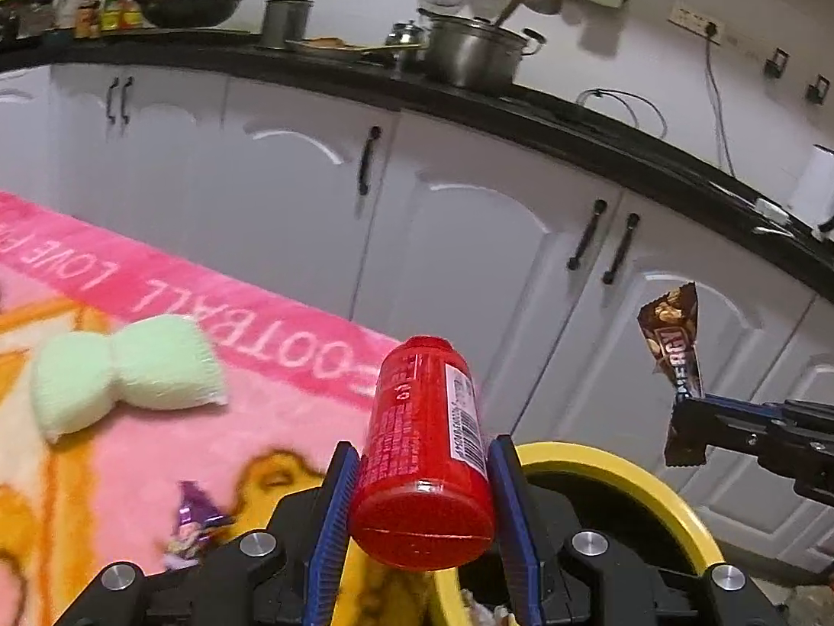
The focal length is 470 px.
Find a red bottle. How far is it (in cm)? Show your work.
Pixel: (424, 452)
Edges: (362, 454), (486, 454)
Size in the image = 486 − 362 = 124 px
Actual size ≈ 3.1 cm
Distance from the camera = focal length × actual size ÷ size in the image = 470 × 3.1 ÷ 124 = 11.8 cm
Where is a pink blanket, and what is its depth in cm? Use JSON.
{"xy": [75, 333], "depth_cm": 25.3}
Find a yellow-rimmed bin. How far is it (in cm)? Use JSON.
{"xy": [640, 479], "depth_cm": 40.0}
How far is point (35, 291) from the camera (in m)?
0.317
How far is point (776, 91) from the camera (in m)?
0.823
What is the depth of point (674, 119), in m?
0.987
